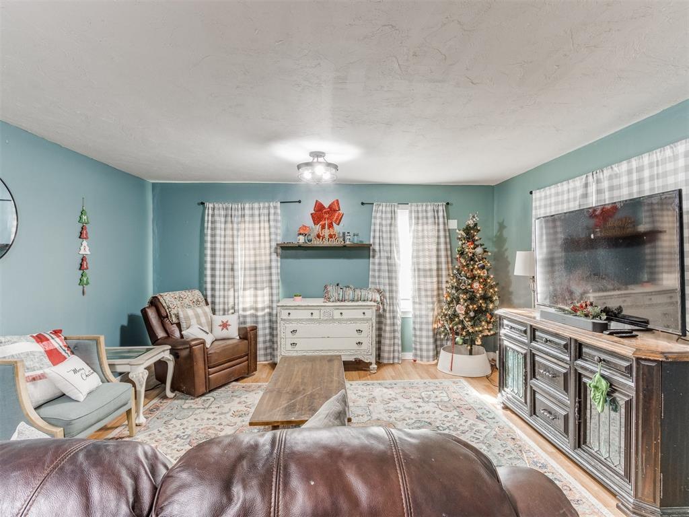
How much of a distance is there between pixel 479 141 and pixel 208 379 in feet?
11.8

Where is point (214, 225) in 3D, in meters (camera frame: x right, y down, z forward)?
(-1.82, -0.47, 4.69)

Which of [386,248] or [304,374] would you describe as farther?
[386,248]

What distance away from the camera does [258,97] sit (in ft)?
7.13

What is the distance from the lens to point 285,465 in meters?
0.67

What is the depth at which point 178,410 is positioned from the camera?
10.7 feet

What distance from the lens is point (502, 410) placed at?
128 inches

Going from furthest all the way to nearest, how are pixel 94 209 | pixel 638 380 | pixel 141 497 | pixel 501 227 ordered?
1. pixel 501 227
2. pixel 94 209
3. pixel 638 380
4. pixel 141 497

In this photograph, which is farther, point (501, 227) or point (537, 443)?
point (501, 227)

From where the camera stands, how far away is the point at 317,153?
3305 mm

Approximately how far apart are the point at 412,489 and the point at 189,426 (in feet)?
9.67

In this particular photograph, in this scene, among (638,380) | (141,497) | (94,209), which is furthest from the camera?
(94,209)

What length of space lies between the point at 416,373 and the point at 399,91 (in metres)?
3.41

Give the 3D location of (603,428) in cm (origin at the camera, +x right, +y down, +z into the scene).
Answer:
(167, 109, 215)

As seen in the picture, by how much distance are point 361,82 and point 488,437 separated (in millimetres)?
2859

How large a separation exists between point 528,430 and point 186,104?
371 cm

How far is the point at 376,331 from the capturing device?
4688mm

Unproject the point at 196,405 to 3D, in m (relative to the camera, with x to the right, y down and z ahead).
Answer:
(-1.48, 1.47, 3.35)

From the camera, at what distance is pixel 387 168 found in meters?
3.96

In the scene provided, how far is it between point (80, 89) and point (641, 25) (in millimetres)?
3019

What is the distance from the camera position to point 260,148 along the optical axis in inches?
126

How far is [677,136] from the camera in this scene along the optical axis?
230cm
